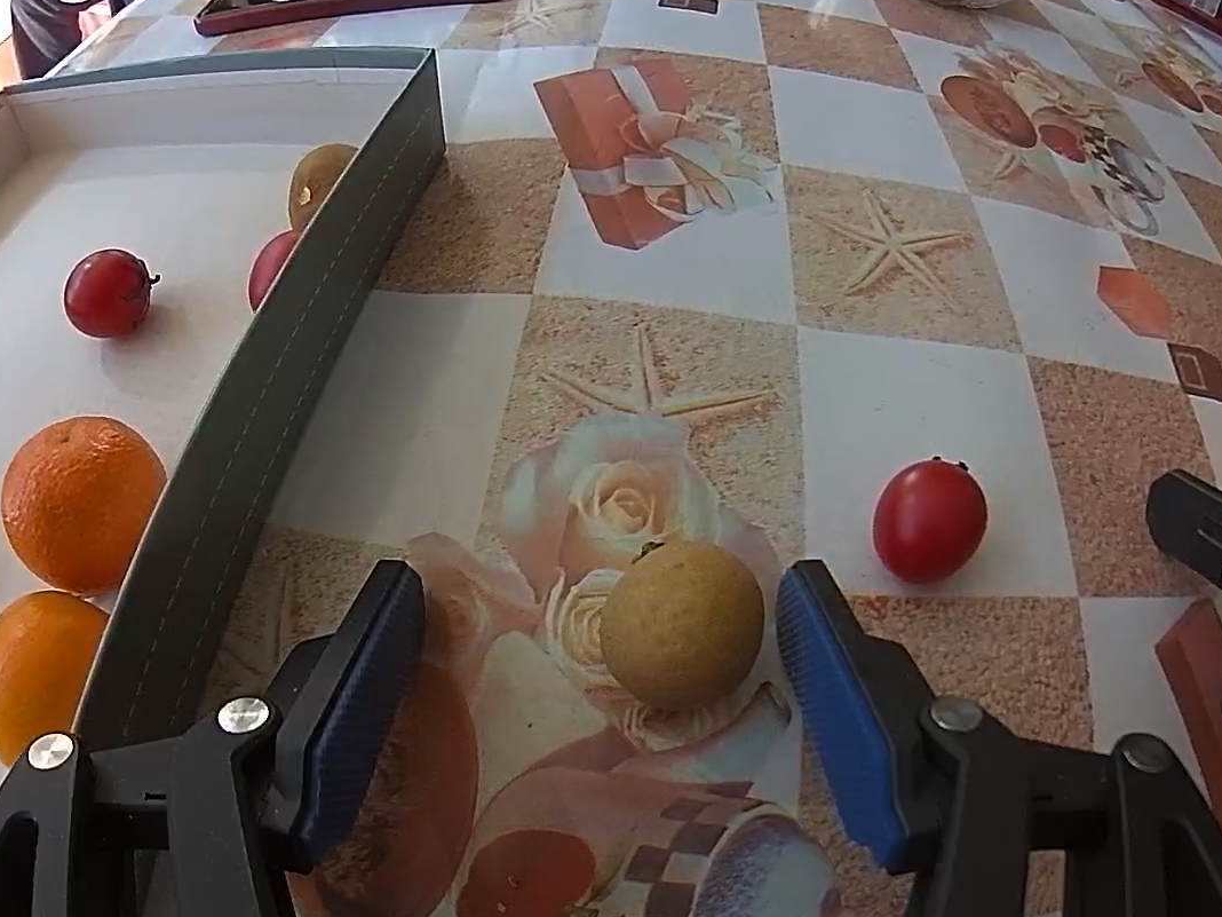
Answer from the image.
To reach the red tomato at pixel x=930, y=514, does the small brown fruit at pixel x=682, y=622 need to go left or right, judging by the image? right
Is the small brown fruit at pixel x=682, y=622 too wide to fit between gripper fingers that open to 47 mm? no
